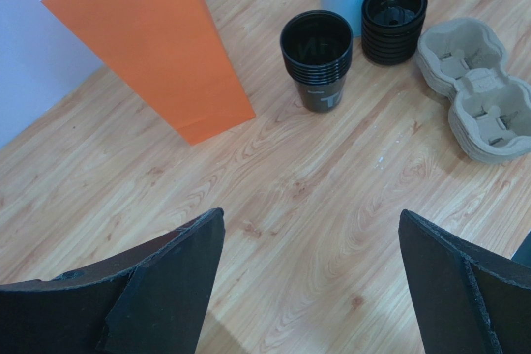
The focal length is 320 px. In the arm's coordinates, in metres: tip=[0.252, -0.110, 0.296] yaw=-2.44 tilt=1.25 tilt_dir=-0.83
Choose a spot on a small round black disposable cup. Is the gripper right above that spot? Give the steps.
Small round black disposable cup: pixel (317, 37)
Where the gripper would land: (336, 274)
Gap right in the picture: about -0.016 m
Gap up in the picture: about 0.302 m
Picture right, in the arm's axes = (cos(yaw), sin(yaw)) = (cos(-2.44), sin(-2.44)) = (-0.764, -0.645)
Picture up, in the arm's axes = (-sin(yaw), cos(yaw)) = (0.645, -0.764)
Move = gap right * picture right + gap up * picture up = -0.016 * (-0.764, -0.645) + 0.302 * (0.645, -0.764) = (0.207, -0.220) m
Target = tip + move = (0.252, -0.110) + (0.207, -0.220) = (0.459, -0.330) m
Length of the move = sqrt(0.207^2 + (-0.220)^2) = 0.302 m
Lined up (within 0.02 m)? 0.302 >= 0.02, so no
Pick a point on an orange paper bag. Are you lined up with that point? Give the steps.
Orange paper bag: pixel (153, 38)
Where the gripper would land: (336, 274)
Gap right in the picture: about -0.170 m
Gap up in the picture: about 0.208 m
Picture right, in the arm's axes = (cos(yaw), sin(yaw)) = (cos(-2.44), sin(-2.44)) = (-0.764, -0.645)
Picture up, in the arm's axes = (-sin(yaw), cos(yaw)) = (0.645, -0.764)
Move = gap right * picture right + gap up * picture up = -0.170 * (-0.764, -0.645) + 0.208 * (0.645, -0.764) = (0.264, -0.049) m
Target = tip + move = (0.252, -0.110) + (0.264, -0.049) = (0.516, -0.159) m
Length of the move = sqrt(0.264^2 + (-0.049)^2) = 0.269 m
Lined up (within 0.02 m)? 0.269 >= 0.02, so no
